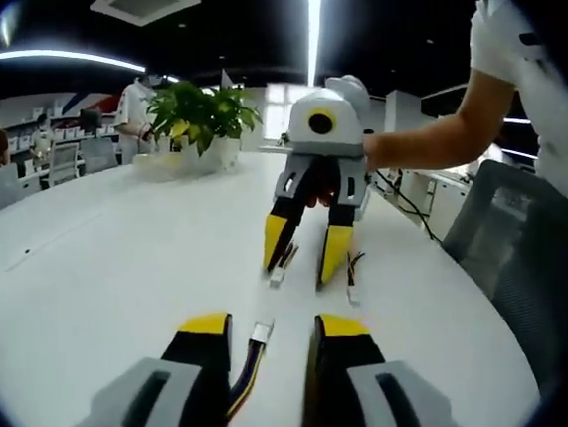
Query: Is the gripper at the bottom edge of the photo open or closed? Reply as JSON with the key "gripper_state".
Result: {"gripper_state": "open"}
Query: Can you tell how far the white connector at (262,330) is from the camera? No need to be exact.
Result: About 0.11 m.
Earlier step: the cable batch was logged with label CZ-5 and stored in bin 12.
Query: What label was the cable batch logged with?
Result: CZ-5
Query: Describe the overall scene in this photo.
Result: A gripper with yellow-tipped black fingers reaches over a white table where small white connectors with short wires are lying. Across from it, a person's arm holds a second, similar gripper. Leafy green foliage, another person and office furniture are visible in the background.
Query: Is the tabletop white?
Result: Yes, it is white.
